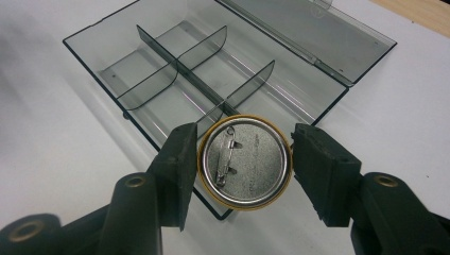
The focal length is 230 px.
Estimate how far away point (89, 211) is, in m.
0.163
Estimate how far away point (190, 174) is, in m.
0.085
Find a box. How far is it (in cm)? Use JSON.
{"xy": [175, 68], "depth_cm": 20.1}
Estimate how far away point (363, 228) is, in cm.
6.5
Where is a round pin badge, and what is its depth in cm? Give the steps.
Position in the image: (244, 162)
Endpoints: (244, 115), (244, 209)
Apparent size = 209 − 115 = 94 px
Real size ≈ 4.0 cm
Distance = focal length × real size / apparent size = 230 × 4.0 / 94 = 9.8 cm
